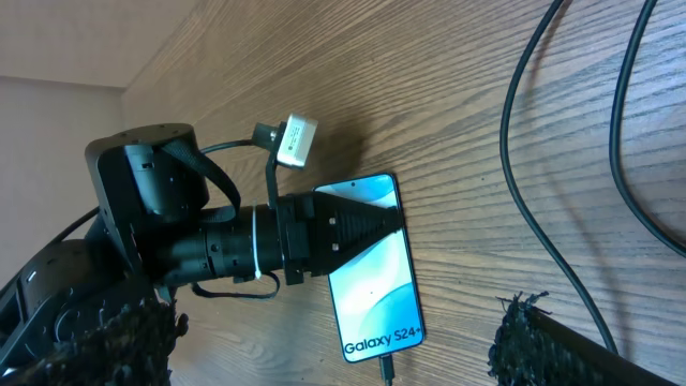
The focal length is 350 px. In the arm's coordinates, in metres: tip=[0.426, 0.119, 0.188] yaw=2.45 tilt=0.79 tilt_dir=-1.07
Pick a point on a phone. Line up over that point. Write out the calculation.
Phone: at (375, 295)
Spot straight below the gripper: (532, 211)
Error right in the image ≈ -0.117 m
Error up in the image ≈ -0.093 m
Image right, in the arm's axes = (cos(yaw), sin(yaw)) = (cos(2.45), sin(2.45)) = (-0.770, 0.638)
Image up, in the arm's axes = (-sin(yaw), cos(yaw)) = (-0.638, -0.770)
Move = error right × image right + error up × image up = -0.117 × (-0.770, 0.638) + (-0.093) × (-0.638, -0.770) = (0.149, -0.003) m
New position = tip + move = (0.426, 0.119) + (0.149, -0.003) = (0.575, 0.116) m
Length of the move = √(0.149² + (-0.003)²) = 0.149 m
Lined up before the move (within 0.02 m)? 0.149 ≥ 0.02, so no
